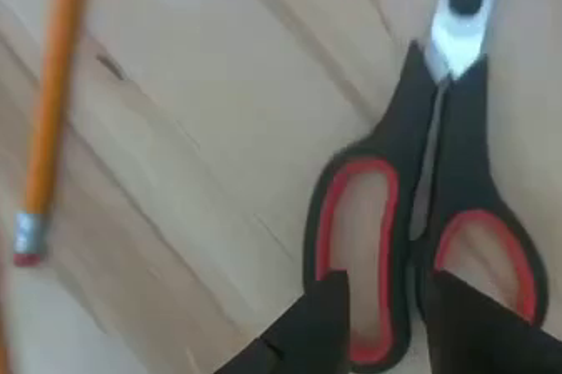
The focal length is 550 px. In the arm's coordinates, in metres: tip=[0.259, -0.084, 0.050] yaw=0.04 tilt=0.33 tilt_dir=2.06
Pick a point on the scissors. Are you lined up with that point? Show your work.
Scissors: at (426, 211)
Spot straight below the gripper: (399, 246)
Error right in the picture ≈ 0.007 m
Error up in the picture ≈ 0.012 m
Picture right, in the arm's axes = (cos(yaw), sin(yaw)) = (cos(0.04), sin(0.04)) = (0.999, 0.040)
Picture up, in the arm's axes = (-sin(yaw), cos(yaw)) = (-0.040, 0.999)
Move = error right × picture right + error up × picture up = 0.007 × (0.999, 0.040) + 0.012 × (-0.040, 0.999) = (0.007, 0.012) m
Goal = tip + move = (0.259, -0.084) + (0.007, 0.012) = (0.266, -0.072) m
Distance to move = √(0.007² + 0.012²) = 0.014 m
Lined up (within 0.02 m)? 0.014 < 0.02, so yes
